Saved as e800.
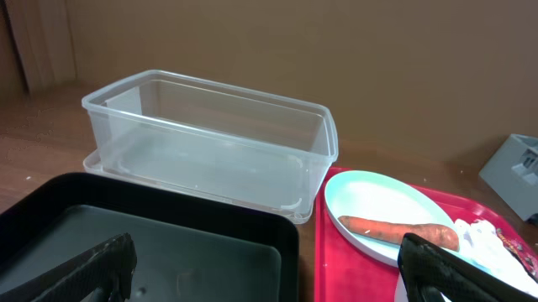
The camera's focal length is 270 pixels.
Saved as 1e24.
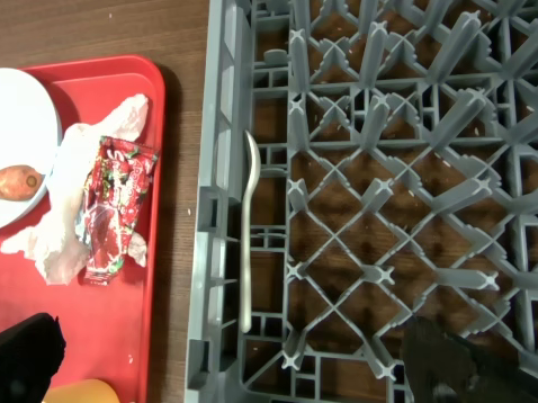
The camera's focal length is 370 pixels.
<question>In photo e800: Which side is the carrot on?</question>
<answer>right</answer>
